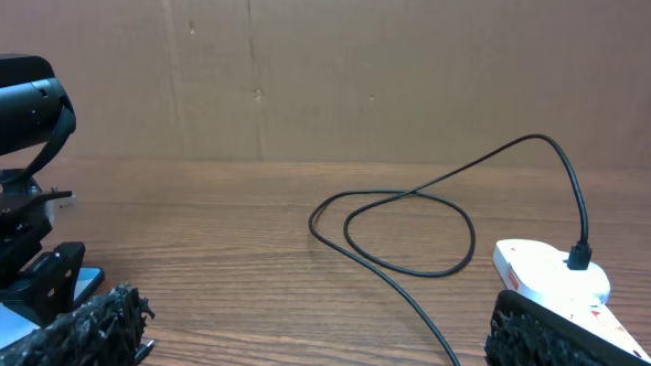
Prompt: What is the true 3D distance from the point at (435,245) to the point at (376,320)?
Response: They're about 133 millimeters apart.

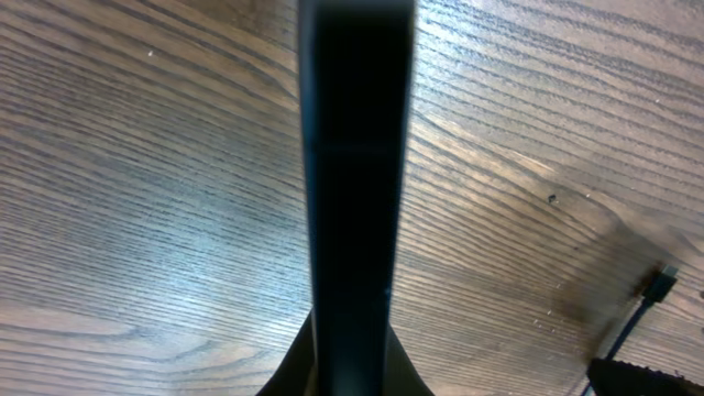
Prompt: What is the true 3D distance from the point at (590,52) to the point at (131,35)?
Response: They're about 203 millimeters apart.

